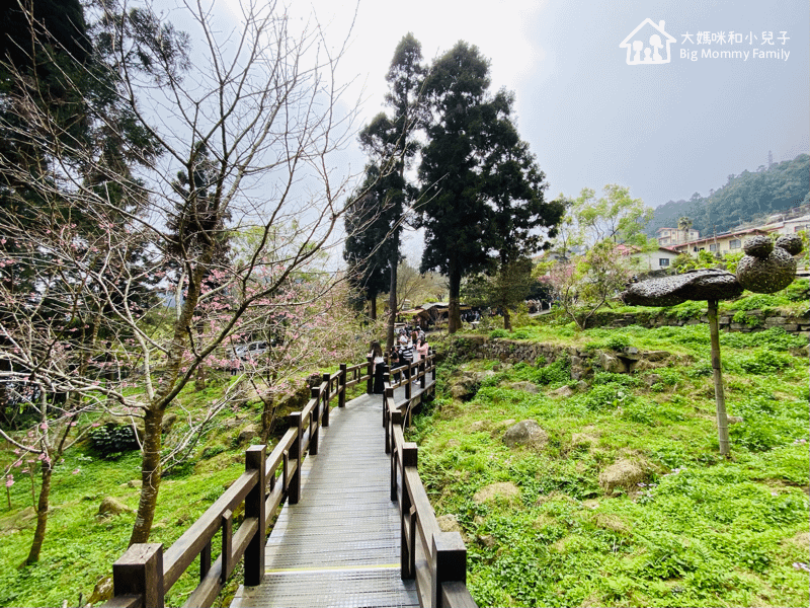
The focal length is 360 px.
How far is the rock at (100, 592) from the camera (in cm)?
393.0
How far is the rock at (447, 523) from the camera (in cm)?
419.5
